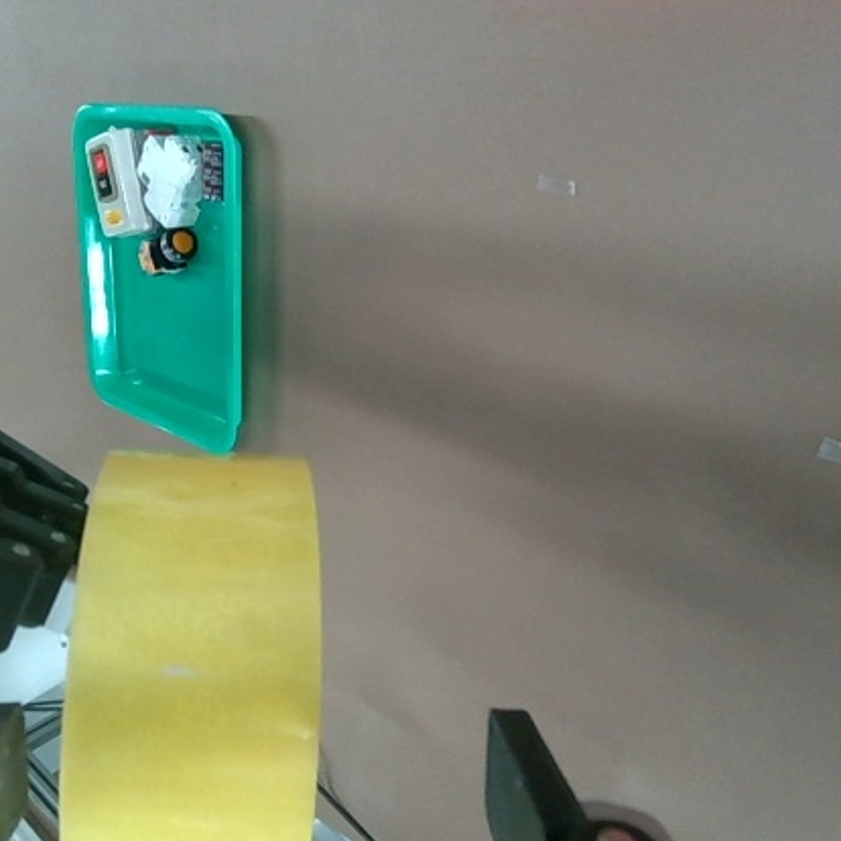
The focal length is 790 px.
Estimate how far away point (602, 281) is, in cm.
52.4
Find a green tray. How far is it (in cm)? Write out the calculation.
Location: (163, 336)
Edges: (157, 106), (157, 425)
Size in pixels = 425 - 106 = 319 px
Actual size ≈ 33.5 cm
Distance = focal length × actual size / size in pixels = 790 × 33.5 / 319 = 83.0 cm
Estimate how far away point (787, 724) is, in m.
0.518
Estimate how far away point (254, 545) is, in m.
0.180
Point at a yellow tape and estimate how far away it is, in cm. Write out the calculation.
Location: (191, 720)
Edges: (67, 682), (317, 690)
Size in pixels = √((317 - 67)² + (690 - 682)²) = 250 px
Actual size ≈ 5.2 cm
Distance = focal length × actual size / size in pixels = 790 × 5.2 / 250 = 16.4 cm
